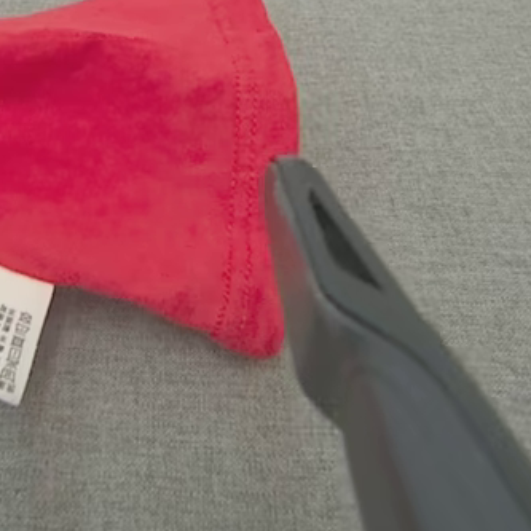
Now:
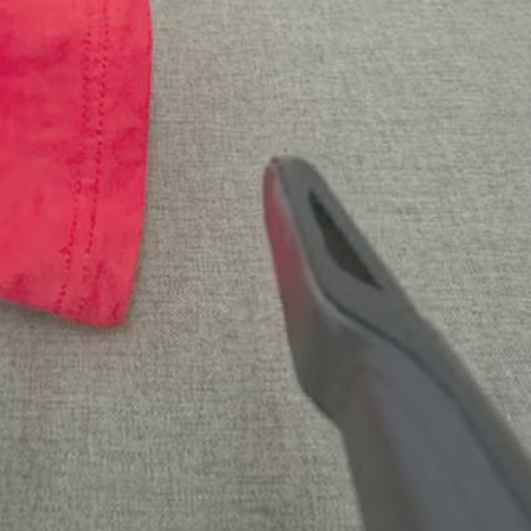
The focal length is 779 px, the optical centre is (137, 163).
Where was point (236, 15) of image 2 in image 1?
[335, 66]
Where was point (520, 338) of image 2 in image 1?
out of view
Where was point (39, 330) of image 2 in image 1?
[159, 371]
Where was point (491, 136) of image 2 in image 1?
out of view
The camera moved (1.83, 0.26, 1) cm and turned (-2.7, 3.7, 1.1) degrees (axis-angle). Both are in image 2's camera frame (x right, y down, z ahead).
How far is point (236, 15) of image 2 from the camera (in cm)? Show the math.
Match in image 1: (335, 66)
Lens distortion: small
Without the rotation = (335, 66) rotated by (2.7, -3.7, -1.1) degrees = (281, 27)
Disparity in x = 281 - 236 = 45 px
Pixels from centre = 281 - 137 = 144 px
Depth = (focal length * move right - pixels from centre * move ahead) / disparity = (779 * 1.83 - 144 * 1) / 45 = (1425.57 - 144) / 45 = 1281.57 / 45 = 28.5 cm
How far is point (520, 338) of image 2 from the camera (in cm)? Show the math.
Match in image 1: out of view, so can't triangulate
Estimated depth: about 18.9 cm
